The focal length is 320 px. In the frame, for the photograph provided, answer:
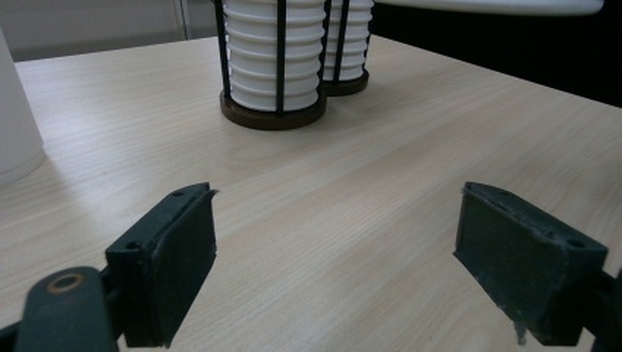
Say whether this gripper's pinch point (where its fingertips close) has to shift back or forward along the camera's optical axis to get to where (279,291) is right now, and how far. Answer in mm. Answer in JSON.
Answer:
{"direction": "forward", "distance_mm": 48}

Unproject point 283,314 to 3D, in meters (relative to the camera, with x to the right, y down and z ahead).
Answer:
(-0.013, 0.066, 0.152)

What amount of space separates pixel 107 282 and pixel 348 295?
12.2cm

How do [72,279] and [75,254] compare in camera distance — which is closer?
[72,279]

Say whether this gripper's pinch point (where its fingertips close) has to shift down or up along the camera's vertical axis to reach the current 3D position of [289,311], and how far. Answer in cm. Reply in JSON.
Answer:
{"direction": "down", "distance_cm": 5.8}

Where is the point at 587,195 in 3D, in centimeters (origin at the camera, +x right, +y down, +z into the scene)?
(21.2, 1.5, 24.2)

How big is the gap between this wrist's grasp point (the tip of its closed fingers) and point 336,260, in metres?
0.078

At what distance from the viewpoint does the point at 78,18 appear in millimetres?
1287

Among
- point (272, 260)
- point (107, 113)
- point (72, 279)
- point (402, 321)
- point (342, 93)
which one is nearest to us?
point (72, 279)

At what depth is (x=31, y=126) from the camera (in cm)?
22.0

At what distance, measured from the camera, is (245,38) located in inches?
10.02

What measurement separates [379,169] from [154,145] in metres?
0.184

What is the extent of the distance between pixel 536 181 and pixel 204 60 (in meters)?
0.404

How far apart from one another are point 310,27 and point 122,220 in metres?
0.198

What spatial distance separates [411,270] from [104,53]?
0.483 m

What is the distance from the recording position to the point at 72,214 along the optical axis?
195mm

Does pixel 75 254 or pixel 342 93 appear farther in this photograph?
pixel 342 93

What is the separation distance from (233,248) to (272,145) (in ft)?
0.368

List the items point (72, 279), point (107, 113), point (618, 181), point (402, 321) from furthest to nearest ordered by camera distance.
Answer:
point (107, 113)
point (618, 181)
point (402, 321)
point (72, 279)

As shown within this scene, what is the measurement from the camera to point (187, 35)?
5.230 feet

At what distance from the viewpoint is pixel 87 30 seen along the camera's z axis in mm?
1324

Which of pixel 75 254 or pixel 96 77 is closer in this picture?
pixel 75 254

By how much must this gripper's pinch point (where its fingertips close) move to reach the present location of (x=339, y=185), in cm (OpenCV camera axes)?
(1.1, -0.1, 12.0)

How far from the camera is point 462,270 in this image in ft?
0.589

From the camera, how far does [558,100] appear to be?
1.267 ft

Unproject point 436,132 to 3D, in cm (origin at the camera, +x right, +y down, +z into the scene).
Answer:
(12.1, -4.2, 30.8)

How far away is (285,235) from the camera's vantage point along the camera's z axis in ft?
0.632
